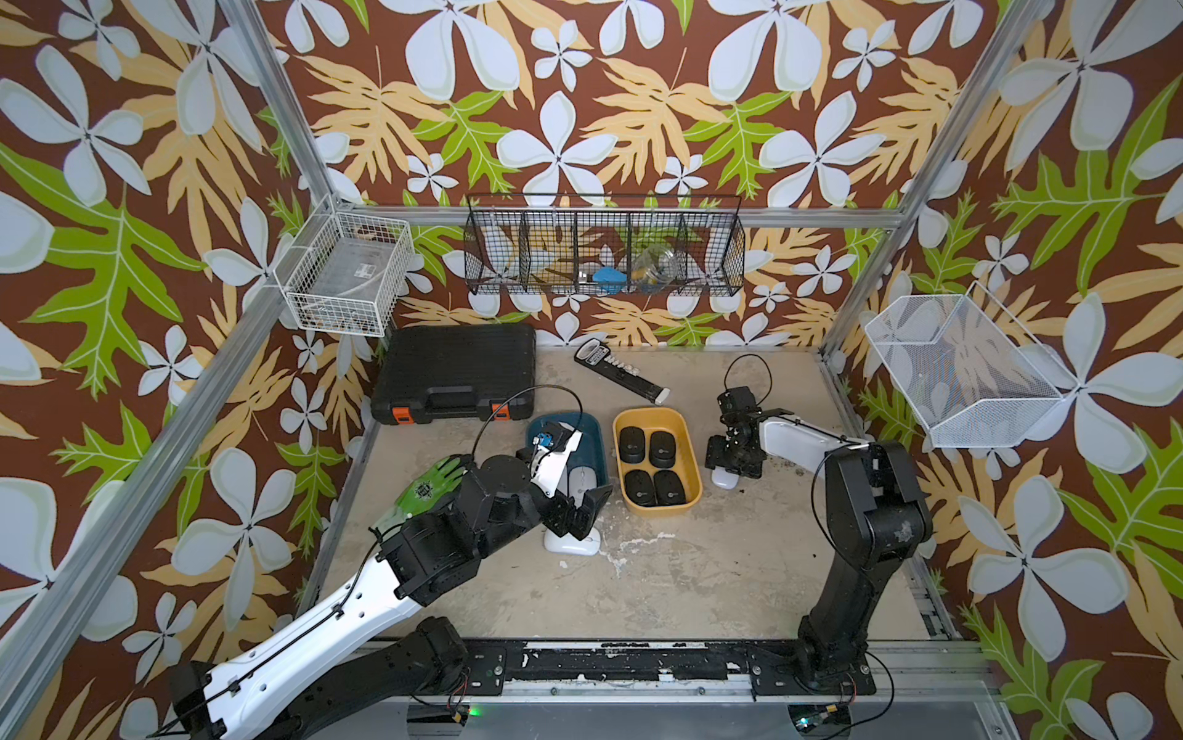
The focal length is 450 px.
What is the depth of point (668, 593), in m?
0.840
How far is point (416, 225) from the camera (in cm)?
97.7
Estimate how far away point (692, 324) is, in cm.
120.7
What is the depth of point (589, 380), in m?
1.169
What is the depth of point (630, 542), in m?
0.897
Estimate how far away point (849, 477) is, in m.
0.526
